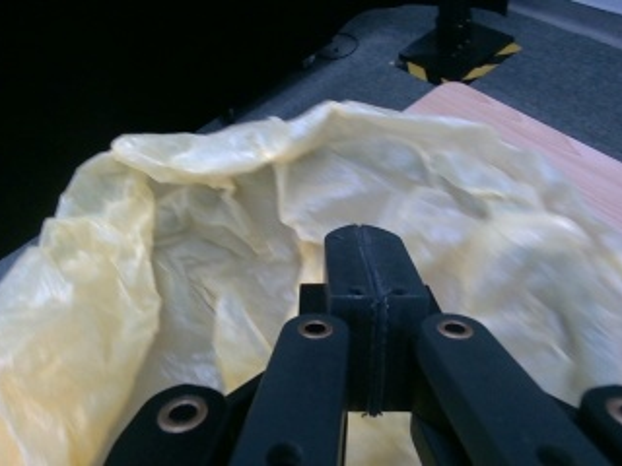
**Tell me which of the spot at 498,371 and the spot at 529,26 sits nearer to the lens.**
the spot at 498,371

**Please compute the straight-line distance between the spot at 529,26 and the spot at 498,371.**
189 cm

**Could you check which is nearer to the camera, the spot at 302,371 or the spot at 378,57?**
the spot at 302,371

